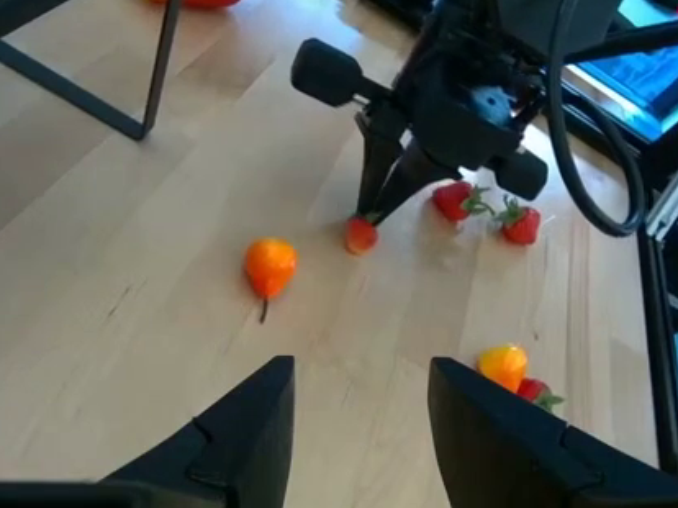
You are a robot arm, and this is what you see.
- Depth to the berry at (359, 235), please. (in cm)
- About 38.4 centimeters
